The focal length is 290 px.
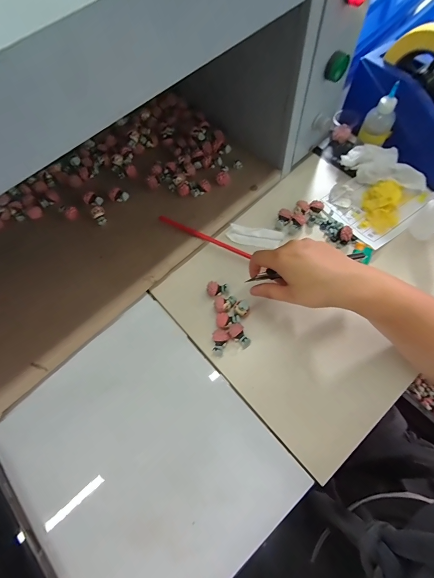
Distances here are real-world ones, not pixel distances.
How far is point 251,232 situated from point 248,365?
0.187 metres

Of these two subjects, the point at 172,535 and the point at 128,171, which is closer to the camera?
the point at 172,535

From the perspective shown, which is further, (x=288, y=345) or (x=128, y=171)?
(x=128, y=171)

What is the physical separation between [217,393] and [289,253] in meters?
0.180

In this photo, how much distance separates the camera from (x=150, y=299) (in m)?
0.387

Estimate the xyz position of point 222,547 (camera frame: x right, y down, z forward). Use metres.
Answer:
(0.005, 0.250, 0.278)

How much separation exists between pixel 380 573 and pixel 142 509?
0.217m

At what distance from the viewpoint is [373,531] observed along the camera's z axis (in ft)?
0.799

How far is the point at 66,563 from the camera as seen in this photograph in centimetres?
28.4

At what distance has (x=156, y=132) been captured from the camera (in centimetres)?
47.1

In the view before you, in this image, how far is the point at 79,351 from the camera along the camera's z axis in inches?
14.09

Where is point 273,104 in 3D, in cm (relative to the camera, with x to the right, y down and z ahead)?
(7.3, -23.6, 36.9)

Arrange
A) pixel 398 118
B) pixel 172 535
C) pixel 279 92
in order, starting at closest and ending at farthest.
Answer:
pixel 172 535
pixel 279 92
pixel 398 118

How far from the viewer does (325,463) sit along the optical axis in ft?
0.982

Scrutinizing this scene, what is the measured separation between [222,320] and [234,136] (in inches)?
12.22

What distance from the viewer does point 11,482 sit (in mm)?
316

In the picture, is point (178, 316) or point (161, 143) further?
point (161, 143)

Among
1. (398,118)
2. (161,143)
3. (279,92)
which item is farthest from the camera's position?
(161,143)

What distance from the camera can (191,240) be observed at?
1.311 feet

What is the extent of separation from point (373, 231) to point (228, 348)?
25.6 centimetres

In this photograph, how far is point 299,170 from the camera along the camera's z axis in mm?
481

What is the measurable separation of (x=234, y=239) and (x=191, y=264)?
0.071 meters

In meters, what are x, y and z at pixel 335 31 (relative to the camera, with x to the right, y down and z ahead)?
(0.122, -0.266, 0.296)
